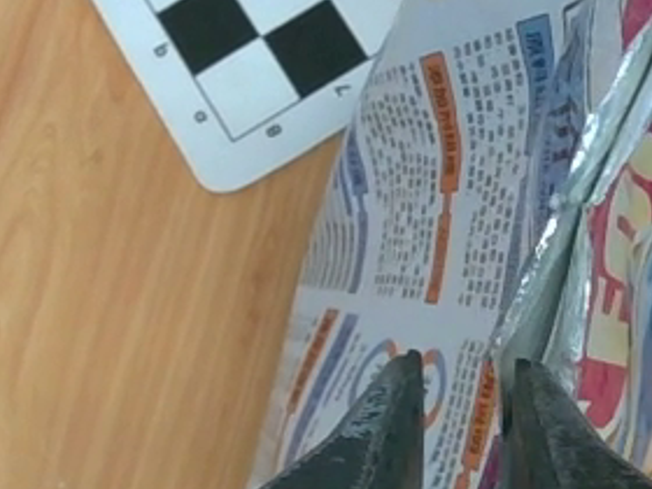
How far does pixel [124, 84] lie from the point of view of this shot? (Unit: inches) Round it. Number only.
19
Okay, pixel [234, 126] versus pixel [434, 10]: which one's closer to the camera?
pixel [434, 10]
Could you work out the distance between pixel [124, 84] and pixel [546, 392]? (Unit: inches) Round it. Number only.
16
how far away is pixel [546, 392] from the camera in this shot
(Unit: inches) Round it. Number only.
5
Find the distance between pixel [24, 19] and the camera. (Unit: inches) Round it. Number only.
20
